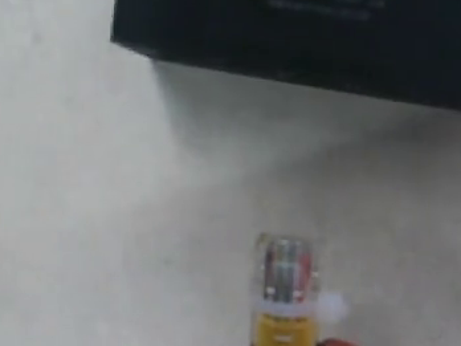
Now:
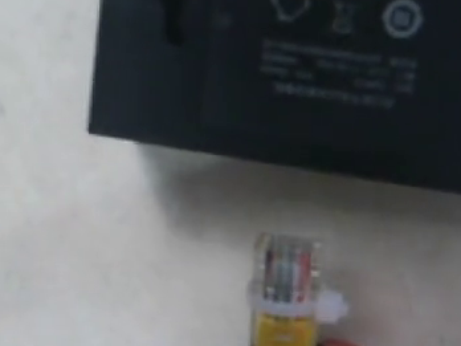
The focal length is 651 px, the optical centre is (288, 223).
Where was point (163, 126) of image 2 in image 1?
[174, 36]
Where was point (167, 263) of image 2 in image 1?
[176, 180]
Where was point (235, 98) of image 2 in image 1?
[235, 12]
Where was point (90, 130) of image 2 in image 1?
[113, 39]
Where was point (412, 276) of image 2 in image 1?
[391, 194]
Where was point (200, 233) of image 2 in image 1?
[206, 154]
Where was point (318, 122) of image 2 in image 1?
[304, 33]
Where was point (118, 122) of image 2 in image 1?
[137, 33]
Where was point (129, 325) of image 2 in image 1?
[141, 235]
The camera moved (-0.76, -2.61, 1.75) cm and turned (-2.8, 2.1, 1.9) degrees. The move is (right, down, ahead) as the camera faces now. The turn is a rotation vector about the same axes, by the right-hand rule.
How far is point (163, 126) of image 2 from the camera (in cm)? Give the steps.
Same point in image 1: (174, 36)
Lens distortion: small
With the camera's turn undone = (174, 36) rotated by (2.8, -2.1, -1.9) degrees = (140, 4)
Shift in y = 4 - 126 = -122 px
Pixels from centre = 4 - 223 = -219 px
Depth = (focal length · move down - pixels from centre · move ahead) / shift = (651 · (-2.61) - (-219) · 1.75) / (-122) = (-1699.11 - (-383.25)) / (-122) = -1315.86 / (-122) = 10.8 cm
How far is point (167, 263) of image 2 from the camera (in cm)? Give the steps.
Same point in image 1: (176, 180)
Lens distortion: small
With the camera's turn undone = (176, 180) rotated by (2.8, -2.1, -1.9) degrees = (149, 152)
Shift in y = 152 - 263 = -111 px
Pixels from centre = 152 - 223 = -71 px
Depth = (focal length · move down - pixels from centre · move ahead) / shift = (651 · (-2.61) - (-71) · 1.75) / (-111) = (-1699.11 - (-124.25)) / (-111) = -1574.86 / (-111) = 14.2 cm
